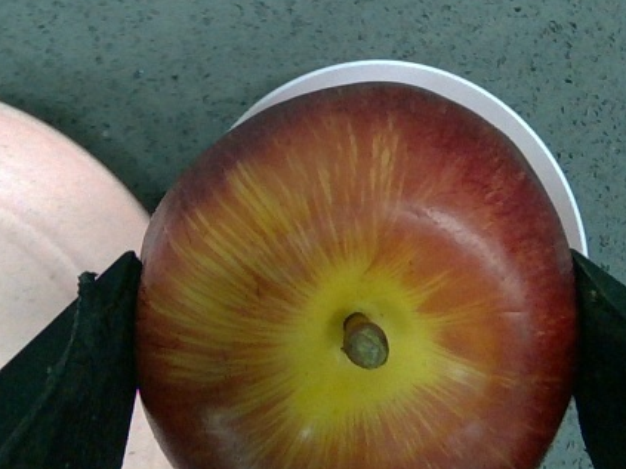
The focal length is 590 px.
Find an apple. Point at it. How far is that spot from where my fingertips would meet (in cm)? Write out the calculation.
Where the fingertips would meet: pixel (348, 274), depth ≈ 10.2 cm
Apple: pixel (357, 314), depth ≈ 8.2 cm
Forward = object depth - fingertip depth = 8.2 - 10.2 = -2.0 cm
Right of the fingertips ≈ -0.1 cm
Down from the fingertips ≈ 0.2 cm
Straight-line distance = sqrt(forward^2 + right^2 + down^2) = sqrt((-2.0)^2 + (-0.1)^2 + 0.2^2) = 2.0 cm
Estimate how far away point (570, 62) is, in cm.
24.2
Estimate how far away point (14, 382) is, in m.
0.069
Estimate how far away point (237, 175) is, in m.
0.086
